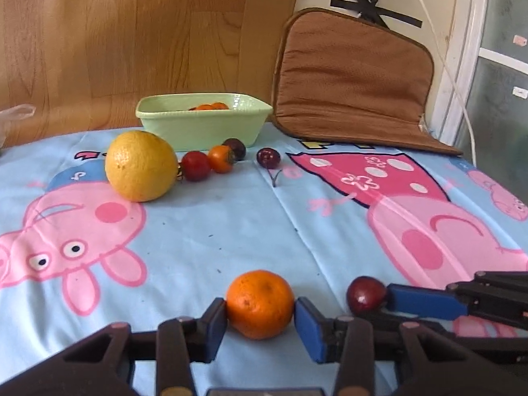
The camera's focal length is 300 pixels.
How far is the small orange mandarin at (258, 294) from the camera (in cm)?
15.0
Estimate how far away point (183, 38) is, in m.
0.406
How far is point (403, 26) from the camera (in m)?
0.473
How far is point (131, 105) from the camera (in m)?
0.452
